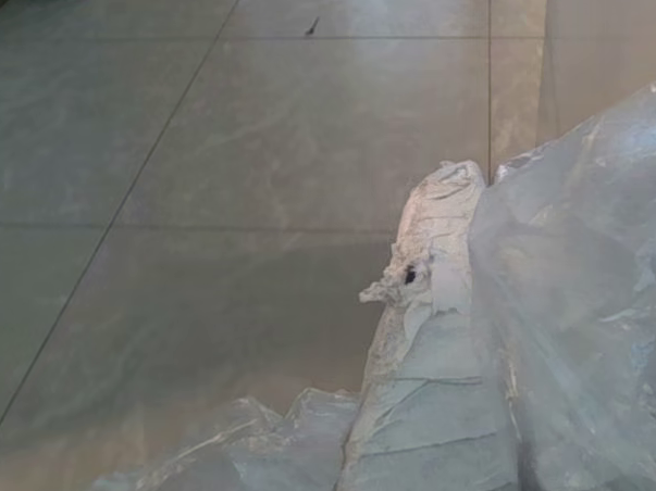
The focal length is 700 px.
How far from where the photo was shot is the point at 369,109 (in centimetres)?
134.5

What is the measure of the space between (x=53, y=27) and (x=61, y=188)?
25.32 inches

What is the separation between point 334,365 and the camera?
933 millimetres

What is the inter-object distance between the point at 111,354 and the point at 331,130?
55.6cm

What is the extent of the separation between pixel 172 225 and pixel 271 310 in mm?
260

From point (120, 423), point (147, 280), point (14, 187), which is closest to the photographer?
point (120, 423)

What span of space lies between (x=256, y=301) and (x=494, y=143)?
508 mm

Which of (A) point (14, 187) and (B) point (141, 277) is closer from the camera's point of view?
(B) point (141, 277)

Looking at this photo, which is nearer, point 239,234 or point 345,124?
point 239,234

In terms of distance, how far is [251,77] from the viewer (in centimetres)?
147.1

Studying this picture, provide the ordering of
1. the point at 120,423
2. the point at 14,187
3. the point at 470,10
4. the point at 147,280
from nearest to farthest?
the point at 120,423 → the point at 147,280 → the point at 14,187 → the point at 470,10

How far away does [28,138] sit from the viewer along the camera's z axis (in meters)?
1.406

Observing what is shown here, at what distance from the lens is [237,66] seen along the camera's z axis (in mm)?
1514

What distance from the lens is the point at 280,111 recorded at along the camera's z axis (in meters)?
1.372

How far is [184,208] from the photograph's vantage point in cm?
120.1

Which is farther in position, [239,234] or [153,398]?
[239,234]

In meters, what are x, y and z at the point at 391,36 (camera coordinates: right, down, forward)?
(0.140, -0.460, 1.539)

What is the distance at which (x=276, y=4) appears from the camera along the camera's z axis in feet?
5.578

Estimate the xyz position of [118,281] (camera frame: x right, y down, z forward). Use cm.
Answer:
(-30.7, 5.4, 109.8)

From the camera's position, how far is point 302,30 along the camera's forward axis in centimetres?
159.6

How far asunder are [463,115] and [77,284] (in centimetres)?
71.3

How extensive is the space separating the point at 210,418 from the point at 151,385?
0.101m

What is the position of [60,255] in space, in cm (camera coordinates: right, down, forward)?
(-40.8, 1.6, 115.4)
